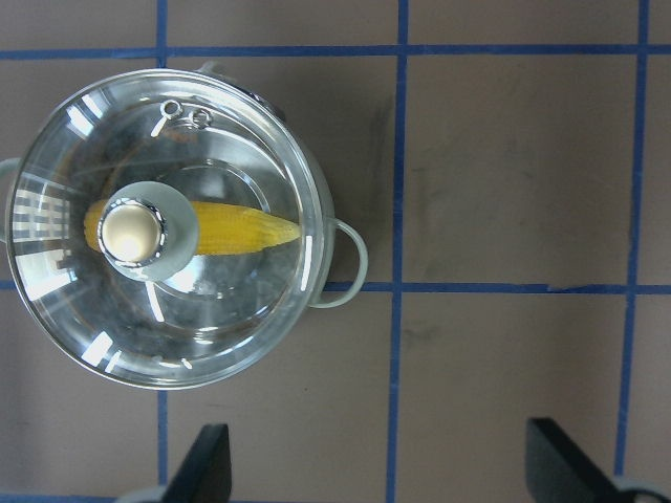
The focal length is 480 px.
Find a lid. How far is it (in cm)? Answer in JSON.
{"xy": [210, 325], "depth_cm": 42.1}
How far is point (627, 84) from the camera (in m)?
0.49
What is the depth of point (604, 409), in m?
0.52
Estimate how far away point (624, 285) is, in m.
0.51
